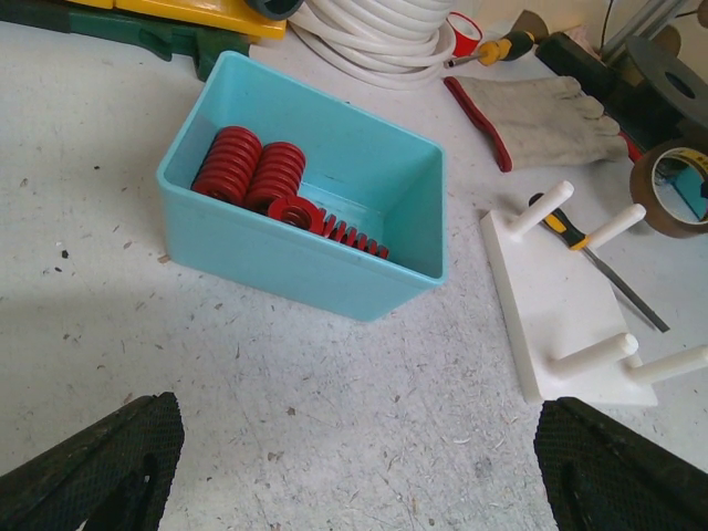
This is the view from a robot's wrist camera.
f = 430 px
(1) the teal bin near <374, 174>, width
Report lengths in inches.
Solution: I'd put it at 5.6in.
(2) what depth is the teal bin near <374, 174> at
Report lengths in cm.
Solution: The teal bin near <374, 174> sits about 29.2cm away.
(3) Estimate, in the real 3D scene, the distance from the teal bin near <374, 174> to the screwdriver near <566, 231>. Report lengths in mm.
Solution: ~192mm
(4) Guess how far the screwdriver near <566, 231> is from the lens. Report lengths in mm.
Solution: Close to 374mm.
